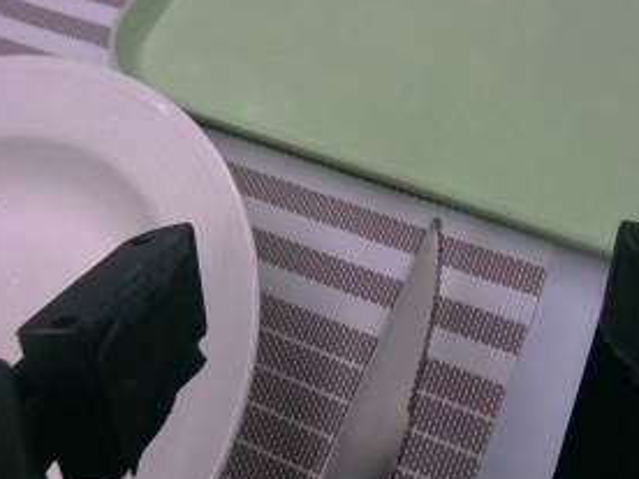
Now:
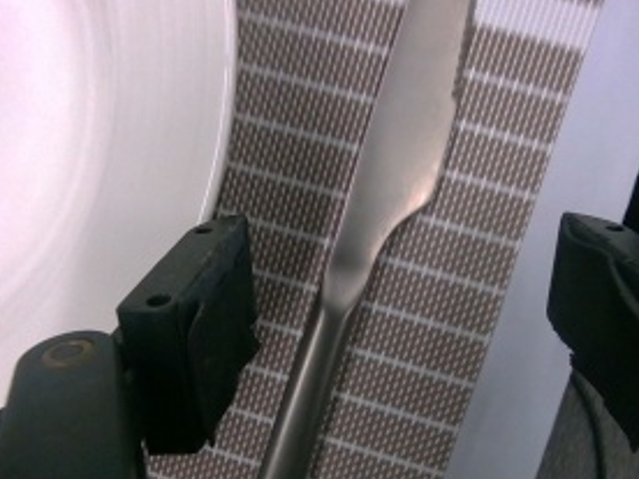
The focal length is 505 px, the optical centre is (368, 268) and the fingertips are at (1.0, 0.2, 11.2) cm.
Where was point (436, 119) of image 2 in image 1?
[393, 423]
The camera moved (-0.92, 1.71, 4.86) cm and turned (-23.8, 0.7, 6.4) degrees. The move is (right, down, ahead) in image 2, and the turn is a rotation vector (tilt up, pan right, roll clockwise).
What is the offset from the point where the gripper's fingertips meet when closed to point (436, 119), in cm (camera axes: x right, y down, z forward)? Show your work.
In image 1: (393, 423)
Lens distortion: small
With the camera's turn undone = (393, 423) rotated by (23.8, -0.7, -6.4) degrees = (391, 205)
Shift in y = 205 - 119 = 86 px
Pixels from centre = 205 - 268 = -63 px
Depth = (focal length * move down - pixels from centre * move ahead) / shift = (505 * 1.71 - (-63) * 4.86) / 86 = (863.55 - (-306.18)) / 86 = 1169.73 / 86 = 13.6 cm
Right of the camera = (x - centre x) * depth / focal length = (436 - 368) * 13.6 / 505 = 1.8 cm
Down from the camera = (y - centre y) * depth / focal length = (119 - 268) * 13.6 / 505 = -4.0 cm
From the fingertips = (right, down, depth) - fingertips = (1.8, -4.0, 13.6) - (1.0, 0.2, 11.2) = (0.8, -4.2, 2.4) cm
Between the fingers? no
